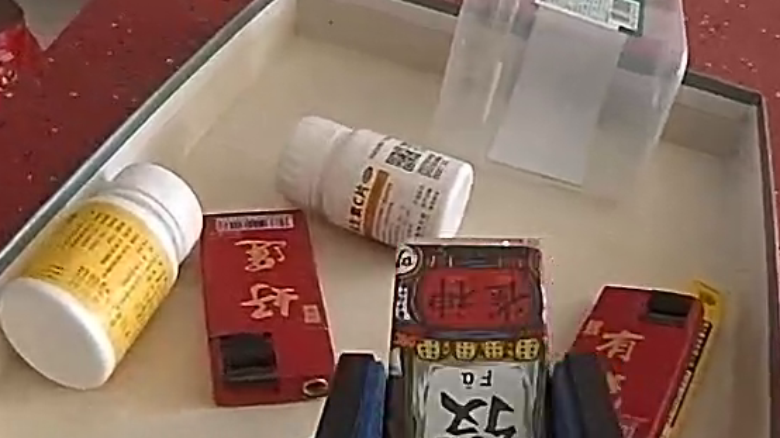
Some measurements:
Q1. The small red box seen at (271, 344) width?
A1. 0.033 m

